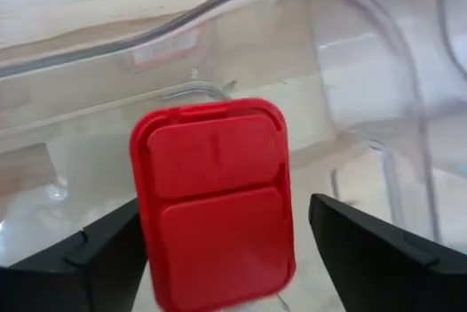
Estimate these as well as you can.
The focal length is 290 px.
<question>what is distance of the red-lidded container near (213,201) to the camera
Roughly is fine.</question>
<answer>84mm</answer>
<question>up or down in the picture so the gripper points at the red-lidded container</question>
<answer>up</answer>
